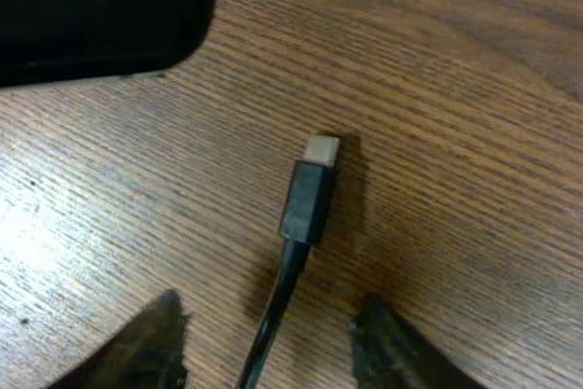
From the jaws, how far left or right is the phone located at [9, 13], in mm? left: 21
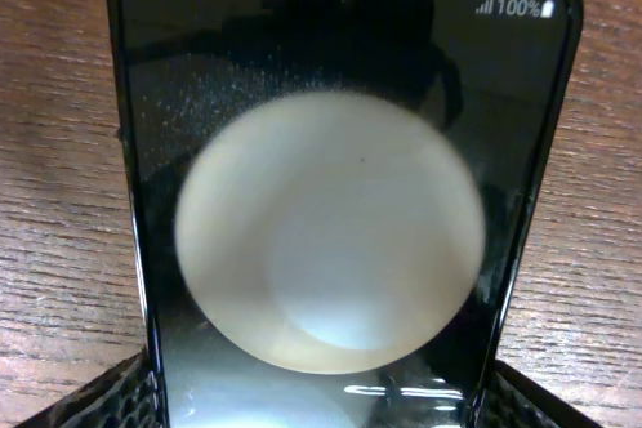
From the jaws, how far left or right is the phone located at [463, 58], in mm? right: 22
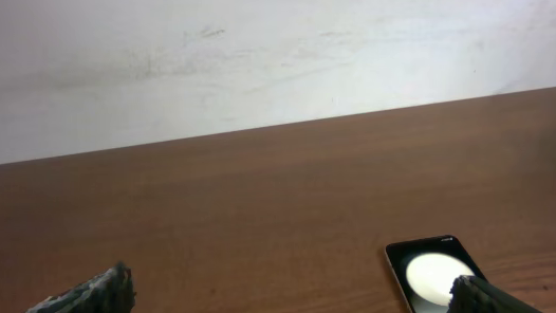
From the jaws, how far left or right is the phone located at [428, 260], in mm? right: 116
